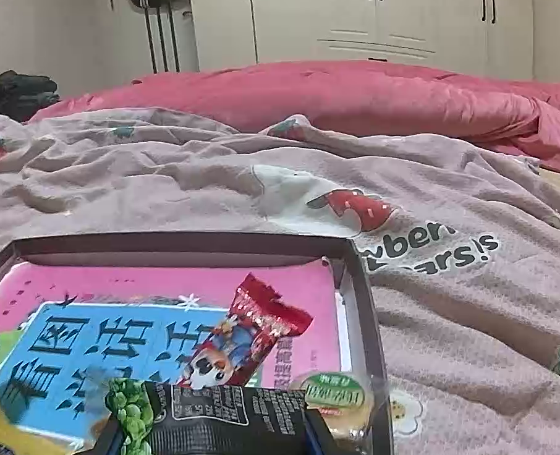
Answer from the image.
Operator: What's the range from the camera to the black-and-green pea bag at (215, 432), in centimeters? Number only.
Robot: 9.2
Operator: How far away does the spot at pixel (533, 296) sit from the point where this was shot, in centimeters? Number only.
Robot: 23.1
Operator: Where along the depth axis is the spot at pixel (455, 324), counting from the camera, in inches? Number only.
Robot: 8.9
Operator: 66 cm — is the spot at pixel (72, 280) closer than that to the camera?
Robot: yes
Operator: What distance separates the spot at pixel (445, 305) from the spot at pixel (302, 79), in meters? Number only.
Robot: 0.615
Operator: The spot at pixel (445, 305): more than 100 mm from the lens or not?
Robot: yes
